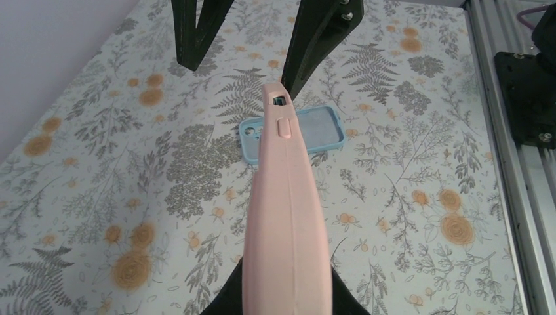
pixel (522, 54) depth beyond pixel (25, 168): 8 cm
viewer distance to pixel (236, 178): 40 cm
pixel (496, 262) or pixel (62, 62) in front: Pixel (496, 262)
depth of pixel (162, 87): 49 cm
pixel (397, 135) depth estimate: 43 cm
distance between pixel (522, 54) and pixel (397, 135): 29 cm
